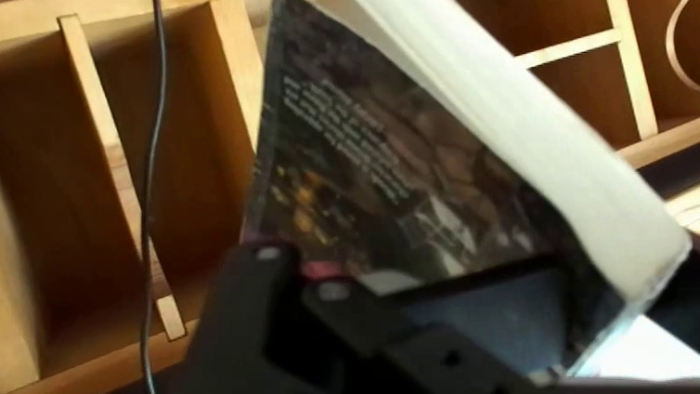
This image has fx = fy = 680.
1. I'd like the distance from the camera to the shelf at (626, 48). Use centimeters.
Around 46.3 cm.
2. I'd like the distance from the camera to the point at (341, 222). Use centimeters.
Around 18.2 cm.
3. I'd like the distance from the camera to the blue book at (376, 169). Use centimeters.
Around 16.9 cm.
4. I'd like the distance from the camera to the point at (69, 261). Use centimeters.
Around 47.3 cm.
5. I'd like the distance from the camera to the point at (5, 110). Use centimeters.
Around 45.5 cm.
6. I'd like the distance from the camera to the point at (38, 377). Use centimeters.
Around 35.1 cm.
